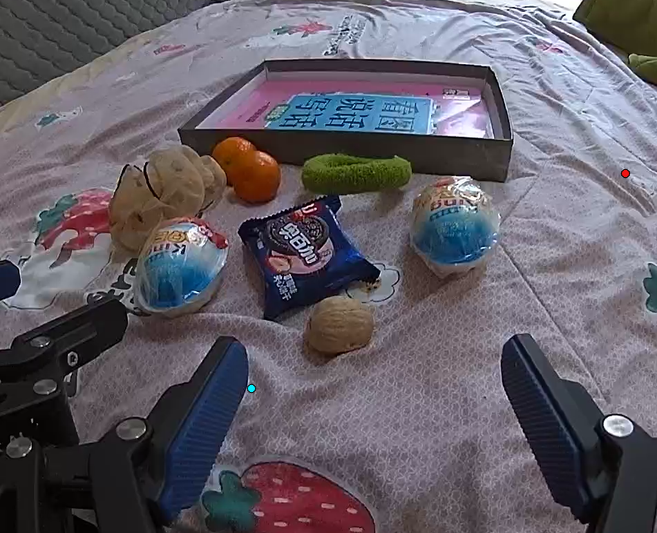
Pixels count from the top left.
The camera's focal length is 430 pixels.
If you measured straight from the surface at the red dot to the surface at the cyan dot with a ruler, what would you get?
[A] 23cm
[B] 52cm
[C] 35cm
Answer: [C] 35cm
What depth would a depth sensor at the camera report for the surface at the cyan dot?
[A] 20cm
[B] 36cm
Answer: [A] 20cm
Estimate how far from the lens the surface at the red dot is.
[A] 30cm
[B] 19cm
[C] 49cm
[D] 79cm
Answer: [A] 30cm
